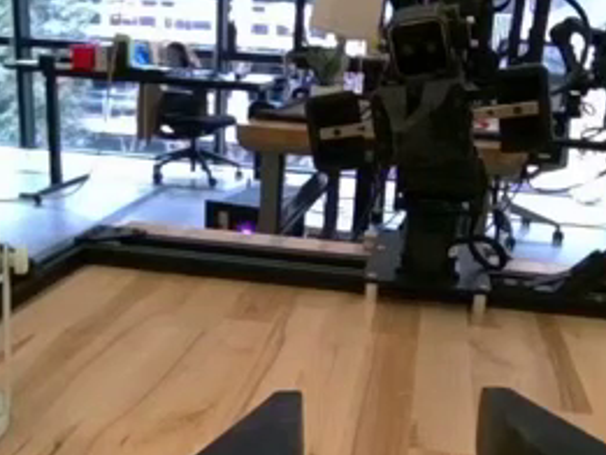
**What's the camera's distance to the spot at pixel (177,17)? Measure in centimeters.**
Maybe 412.4 cm.

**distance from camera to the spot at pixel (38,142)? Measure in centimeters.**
I'd estimate 436.3 cm.

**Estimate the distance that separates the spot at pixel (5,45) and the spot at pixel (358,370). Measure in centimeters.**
About 421.2 cm.

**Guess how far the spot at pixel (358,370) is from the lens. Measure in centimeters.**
Close to 58.7 cm.

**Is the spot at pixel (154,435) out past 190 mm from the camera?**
Yes

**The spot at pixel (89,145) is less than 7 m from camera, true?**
Yes

